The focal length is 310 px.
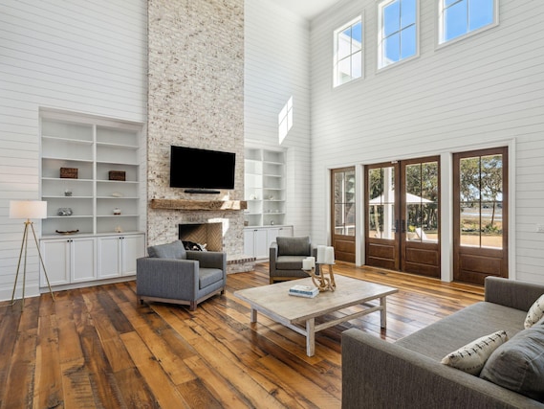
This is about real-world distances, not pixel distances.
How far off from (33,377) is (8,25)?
15.9ft

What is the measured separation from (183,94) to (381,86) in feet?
13.3

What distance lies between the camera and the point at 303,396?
7.23 ft

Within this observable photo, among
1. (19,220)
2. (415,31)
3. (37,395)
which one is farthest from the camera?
(415,31)

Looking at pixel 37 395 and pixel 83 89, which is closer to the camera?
pixel 37 395

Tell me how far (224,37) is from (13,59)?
3.64 m

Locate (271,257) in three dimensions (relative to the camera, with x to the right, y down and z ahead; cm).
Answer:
(-1, 86, 511)

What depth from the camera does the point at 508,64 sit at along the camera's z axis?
4682mm

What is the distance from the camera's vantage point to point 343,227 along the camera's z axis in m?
7.43

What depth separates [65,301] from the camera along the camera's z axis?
4496mm

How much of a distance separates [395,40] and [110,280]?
708cm

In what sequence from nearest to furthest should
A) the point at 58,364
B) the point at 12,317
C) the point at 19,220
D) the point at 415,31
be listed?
the point at 58,364
the point at 12,317
the point at 19,220
the point at 415,31

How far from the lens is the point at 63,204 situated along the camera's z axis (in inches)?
216

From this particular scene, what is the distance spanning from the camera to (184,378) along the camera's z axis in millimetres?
2441

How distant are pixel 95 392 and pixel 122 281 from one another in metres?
3.56

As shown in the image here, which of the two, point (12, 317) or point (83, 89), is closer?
point (12, 317)

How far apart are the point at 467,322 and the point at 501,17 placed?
195 inches

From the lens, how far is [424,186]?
587cm

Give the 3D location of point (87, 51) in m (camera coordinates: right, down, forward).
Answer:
(-3.00, -2.50, 5.20)

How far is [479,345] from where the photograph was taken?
1455mm

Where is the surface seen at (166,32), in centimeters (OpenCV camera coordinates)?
(-194, -318, 585)

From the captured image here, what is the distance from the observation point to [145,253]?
5.80 metres

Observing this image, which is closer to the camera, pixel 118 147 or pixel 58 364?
pixel 58 364
